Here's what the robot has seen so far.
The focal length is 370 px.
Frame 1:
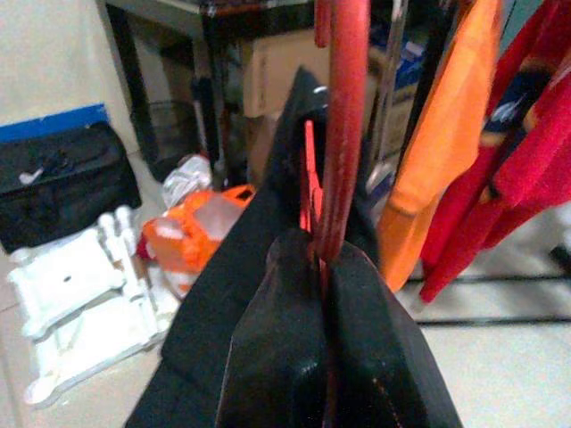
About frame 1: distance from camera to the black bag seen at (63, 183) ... 39.2 in.
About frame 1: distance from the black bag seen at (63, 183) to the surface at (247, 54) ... 24.6 in.
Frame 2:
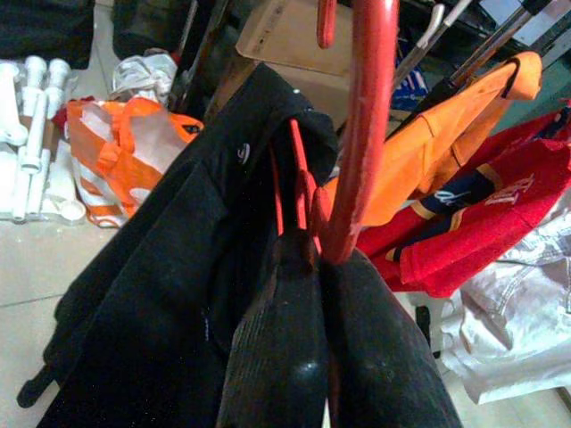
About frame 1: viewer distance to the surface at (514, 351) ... 34.1 in.
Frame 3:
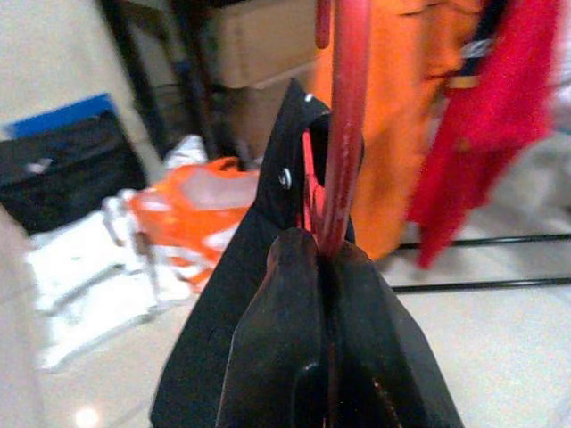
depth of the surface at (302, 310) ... 2.5 in.
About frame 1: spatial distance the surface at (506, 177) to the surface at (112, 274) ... 34.7 in.
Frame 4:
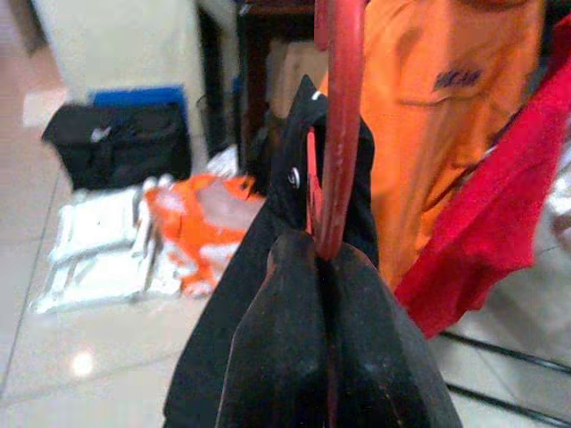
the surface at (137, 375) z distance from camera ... 32.4 in.
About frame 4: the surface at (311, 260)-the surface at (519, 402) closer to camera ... The surface at (311, 260).
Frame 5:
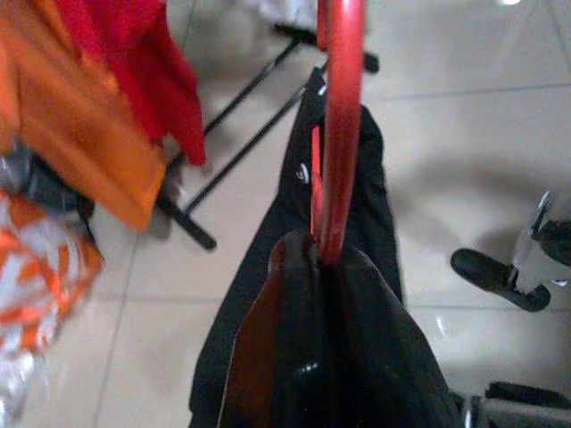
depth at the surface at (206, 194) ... 35.2 in.
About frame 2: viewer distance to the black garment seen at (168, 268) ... 6.2 in.
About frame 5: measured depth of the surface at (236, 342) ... 2.7 in.
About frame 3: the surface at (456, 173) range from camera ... 25.0 in.
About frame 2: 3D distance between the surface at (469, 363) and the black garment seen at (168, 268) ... 31.8 in.
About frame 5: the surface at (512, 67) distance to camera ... 35.4 in.
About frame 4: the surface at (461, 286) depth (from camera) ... 23.2 in.
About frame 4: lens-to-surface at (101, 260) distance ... 40.2 in.
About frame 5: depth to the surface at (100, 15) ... 15.5 in.
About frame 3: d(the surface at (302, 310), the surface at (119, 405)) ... 35.1 in.
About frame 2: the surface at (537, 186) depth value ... 19.4 in.
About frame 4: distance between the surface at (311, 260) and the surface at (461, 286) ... 23.4 in.
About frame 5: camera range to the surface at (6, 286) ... 26.4 in.
